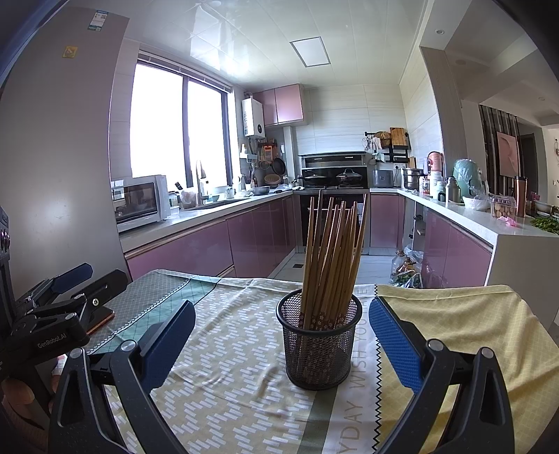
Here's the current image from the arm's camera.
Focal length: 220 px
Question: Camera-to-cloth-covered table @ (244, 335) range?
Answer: About 313 mm.

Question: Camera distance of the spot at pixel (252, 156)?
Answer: About 2544 mm.

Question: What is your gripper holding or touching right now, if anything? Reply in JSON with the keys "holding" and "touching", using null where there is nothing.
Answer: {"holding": null, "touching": null}

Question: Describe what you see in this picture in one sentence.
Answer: A black mesh cup full of brown chopsticks stands on a table covered with a patterned cloth, with black gripper fingers on either side in the foreground and a kitchen with purple cabinets, a microwave and a bright window behind it.

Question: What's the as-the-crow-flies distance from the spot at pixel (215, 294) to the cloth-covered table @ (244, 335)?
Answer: About 160 mm.

